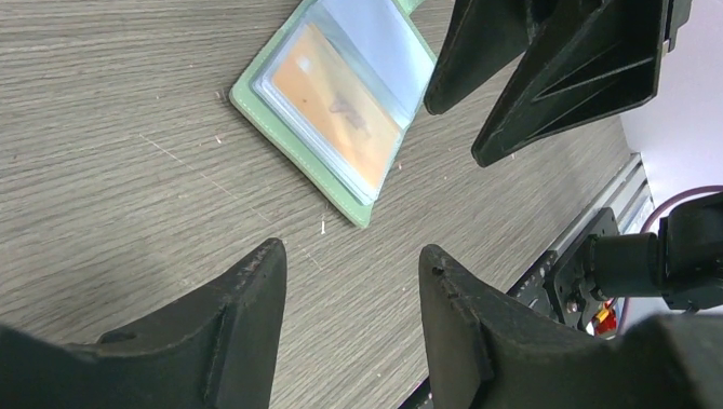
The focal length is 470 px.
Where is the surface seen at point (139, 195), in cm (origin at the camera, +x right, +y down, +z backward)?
(-8.9, -0.4, -18.7)

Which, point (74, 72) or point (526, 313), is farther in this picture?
point (74, 72)

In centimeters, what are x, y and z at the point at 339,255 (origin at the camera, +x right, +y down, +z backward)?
(-1.2, 2.8, -25.7)

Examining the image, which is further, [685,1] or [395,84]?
[395,84]

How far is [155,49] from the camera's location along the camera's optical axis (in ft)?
0.65

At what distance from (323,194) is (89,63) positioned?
12.5cm

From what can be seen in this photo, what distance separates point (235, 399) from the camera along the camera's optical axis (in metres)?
0.09

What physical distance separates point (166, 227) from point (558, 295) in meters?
0.35

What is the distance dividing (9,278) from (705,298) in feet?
1.55

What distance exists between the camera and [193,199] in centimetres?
20.2

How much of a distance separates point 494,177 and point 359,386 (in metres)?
0.21

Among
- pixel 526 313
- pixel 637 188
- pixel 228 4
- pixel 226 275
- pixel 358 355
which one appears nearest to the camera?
pixel 526 313

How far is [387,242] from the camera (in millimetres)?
285

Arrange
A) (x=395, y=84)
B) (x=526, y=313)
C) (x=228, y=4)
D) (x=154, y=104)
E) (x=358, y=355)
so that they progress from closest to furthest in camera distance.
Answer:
(x=526, y=313) < (x=154, y=104) < (x=228, y=4) < (x=358, y=355) < (x=395, y=84)

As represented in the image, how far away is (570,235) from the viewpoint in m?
0.48

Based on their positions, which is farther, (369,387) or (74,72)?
(369,387)

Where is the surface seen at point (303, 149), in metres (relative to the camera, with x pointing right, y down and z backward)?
(-0.030, -0.028, -0.236)

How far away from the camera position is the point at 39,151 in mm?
164

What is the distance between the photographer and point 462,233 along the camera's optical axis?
1.125 feet

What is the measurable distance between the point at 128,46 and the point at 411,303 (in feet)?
0.68

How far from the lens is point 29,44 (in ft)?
0.55

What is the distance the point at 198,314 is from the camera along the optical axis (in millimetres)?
87

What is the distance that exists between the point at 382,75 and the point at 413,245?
4.32 inches
